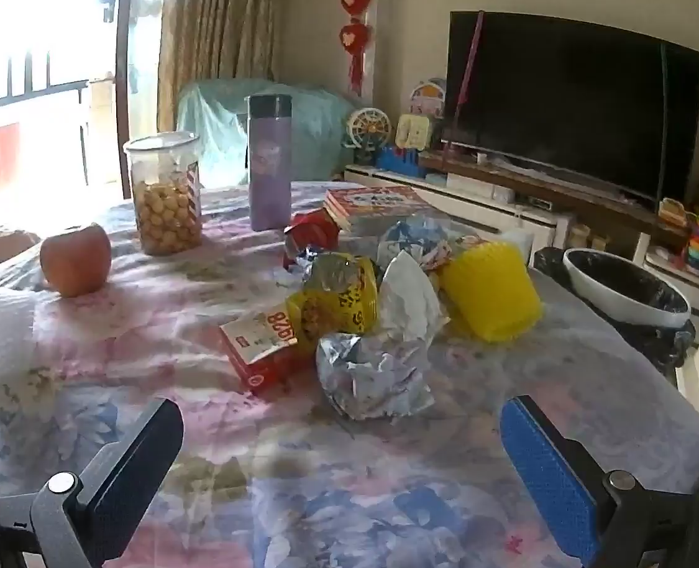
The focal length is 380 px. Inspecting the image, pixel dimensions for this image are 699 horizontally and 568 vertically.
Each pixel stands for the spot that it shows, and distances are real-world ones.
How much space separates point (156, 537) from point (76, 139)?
3586 mm

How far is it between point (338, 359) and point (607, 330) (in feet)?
1.146

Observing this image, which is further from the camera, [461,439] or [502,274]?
[502,274]

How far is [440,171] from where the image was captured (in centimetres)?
181.6

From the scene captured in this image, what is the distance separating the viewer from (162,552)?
0.146 metres

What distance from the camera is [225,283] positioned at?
41.5 centimetres

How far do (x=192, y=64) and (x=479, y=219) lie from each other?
6.450 feet

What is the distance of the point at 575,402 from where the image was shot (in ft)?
0.916

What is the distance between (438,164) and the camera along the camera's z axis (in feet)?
5.654

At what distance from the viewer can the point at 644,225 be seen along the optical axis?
1.180m

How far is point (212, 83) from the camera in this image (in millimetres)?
2054

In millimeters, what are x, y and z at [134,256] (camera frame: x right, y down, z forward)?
(-293, -39, 466)

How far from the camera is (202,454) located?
209mm

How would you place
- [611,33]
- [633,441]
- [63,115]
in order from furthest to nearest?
[63,115]
[611,33]
[633,441]

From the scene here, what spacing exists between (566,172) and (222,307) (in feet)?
5.399

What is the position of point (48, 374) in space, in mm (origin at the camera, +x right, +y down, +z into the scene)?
(-252, 75, 242)

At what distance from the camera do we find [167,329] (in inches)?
12.66

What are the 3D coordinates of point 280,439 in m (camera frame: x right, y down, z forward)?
(-0.043, 0.098, 0.227)

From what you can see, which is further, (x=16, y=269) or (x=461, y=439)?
(x=16, y=269)

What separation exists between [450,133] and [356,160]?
545mm

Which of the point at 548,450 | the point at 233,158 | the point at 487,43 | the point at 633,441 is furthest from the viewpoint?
the point at 233,158

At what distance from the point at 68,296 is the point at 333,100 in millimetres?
1974

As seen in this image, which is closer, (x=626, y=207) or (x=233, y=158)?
(x=626, y=207)
